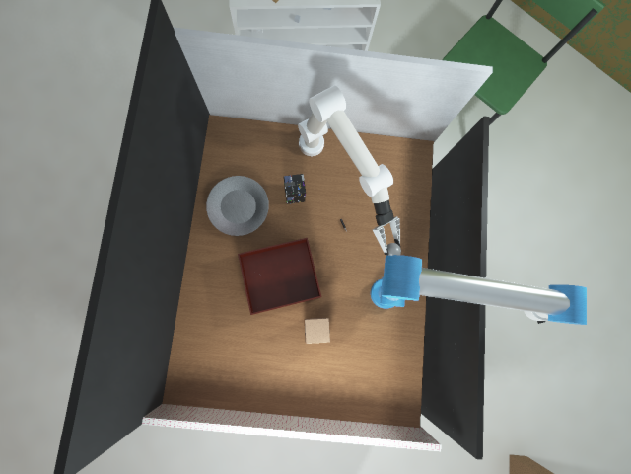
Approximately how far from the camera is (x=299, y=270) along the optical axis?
4.880 ft

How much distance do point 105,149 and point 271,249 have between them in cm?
150.6

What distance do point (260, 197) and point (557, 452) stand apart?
2.150 metres

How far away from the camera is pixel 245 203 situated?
4.994ft

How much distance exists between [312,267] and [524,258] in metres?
1.537

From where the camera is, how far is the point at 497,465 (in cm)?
213.5

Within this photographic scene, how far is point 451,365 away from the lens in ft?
4.777

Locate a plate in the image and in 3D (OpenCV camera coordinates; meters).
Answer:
(237,205), at (-0.304, -0.120, 1.519)

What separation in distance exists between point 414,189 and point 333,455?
1.494 meters

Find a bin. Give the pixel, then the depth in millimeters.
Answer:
(279, 276), 1479 millimeters

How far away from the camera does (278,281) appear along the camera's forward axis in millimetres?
1475

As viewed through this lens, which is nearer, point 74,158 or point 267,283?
point 267,283

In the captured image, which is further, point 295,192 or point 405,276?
point 295,192

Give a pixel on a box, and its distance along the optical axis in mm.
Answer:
[295, 189], 1411 mm

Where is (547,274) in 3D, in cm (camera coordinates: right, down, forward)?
(139.0, 22.1, 234.5)

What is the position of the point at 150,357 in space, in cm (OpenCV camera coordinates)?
(-51.2, 37.4, 121.4)

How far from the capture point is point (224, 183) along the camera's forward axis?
152.0 cm

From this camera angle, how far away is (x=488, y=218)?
2389 mm

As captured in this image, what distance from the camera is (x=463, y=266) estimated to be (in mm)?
1438

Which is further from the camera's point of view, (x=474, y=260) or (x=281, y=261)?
(x=281, y=261)
